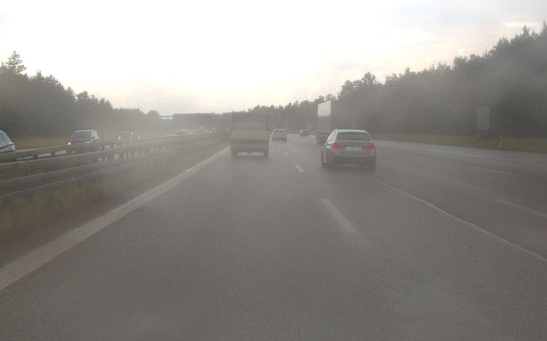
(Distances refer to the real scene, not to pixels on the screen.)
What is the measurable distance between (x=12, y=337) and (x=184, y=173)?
2164 cm

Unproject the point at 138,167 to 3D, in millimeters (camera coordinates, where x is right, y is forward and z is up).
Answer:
(-4259, 26716, 88)

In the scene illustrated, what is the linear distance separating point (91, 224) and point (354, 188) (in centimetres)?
1783

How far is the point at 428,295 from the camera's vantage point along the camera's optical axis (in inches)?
304

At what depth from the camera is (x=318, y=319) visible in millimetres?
6877

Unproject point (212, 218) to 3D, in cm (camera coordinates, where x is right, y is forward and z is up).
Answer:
(-101, 1422, -77)

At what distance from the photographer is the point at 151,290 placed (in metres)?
7.90

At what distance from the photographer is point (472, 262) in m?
9.80

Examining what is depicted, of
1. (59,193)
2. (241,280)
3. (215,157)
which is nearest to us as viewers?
(241,280)

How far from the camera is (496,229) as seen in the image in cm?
1323

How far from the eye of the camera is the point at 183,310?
7045 millimetres

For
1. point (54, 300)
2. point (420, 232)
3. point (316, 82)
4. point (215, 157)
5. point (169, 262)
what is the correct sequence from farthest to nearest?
point (316, 82), point (215, 157), point (420, 232), point (169, 262), point (54, 300)

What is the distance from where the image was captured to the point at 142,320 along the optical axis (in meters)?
6.64

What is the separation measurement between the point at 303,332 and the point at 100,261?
379 centimetres

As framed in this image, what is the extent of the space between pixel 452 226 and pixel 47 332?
26.9 ft

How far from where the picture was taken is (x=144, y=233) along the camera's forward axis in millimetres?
12055

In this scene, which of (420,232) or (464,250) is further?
(420,232)

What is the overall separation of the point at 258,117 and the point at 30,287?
122ft

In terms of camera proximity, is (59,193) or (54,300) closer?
(54,300)

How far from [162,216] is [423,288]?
6968mm

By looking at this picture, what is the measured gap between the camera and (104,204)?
16.6m

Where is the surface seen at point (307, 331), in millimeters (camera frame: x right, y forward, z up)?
(258, 6368, -1142)

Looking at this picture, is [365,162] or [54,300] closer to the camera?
[54,300]
